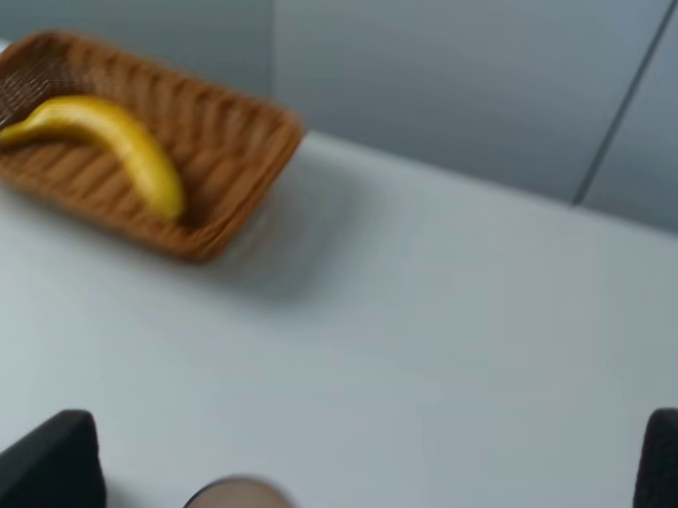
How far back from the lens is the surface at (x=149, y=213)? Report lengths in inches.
Around 23.7 in.
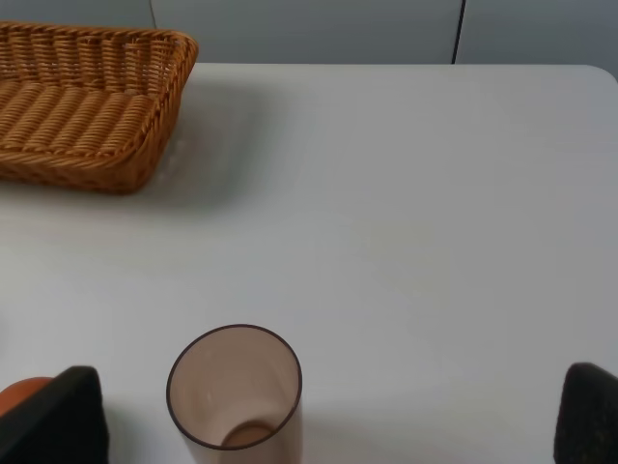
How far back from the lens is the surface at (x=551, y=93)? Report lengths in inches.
Around 24.4 in.
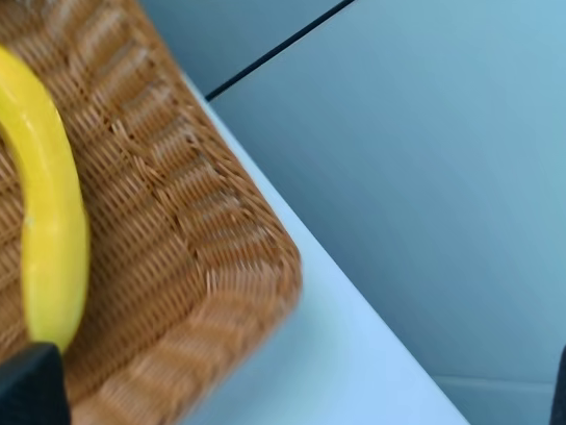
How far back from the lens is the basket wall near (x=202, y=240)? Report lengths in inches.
Around 16.8 in.
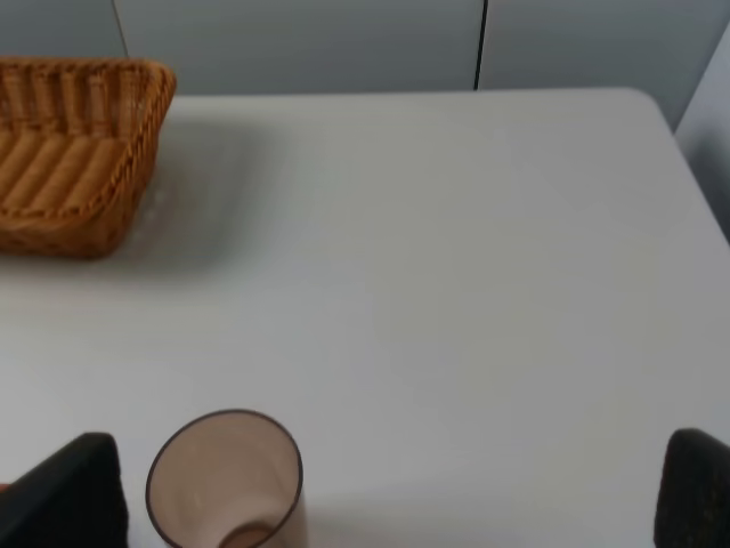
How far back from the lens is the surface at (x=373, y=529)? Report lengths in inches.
Around 15.2 in.
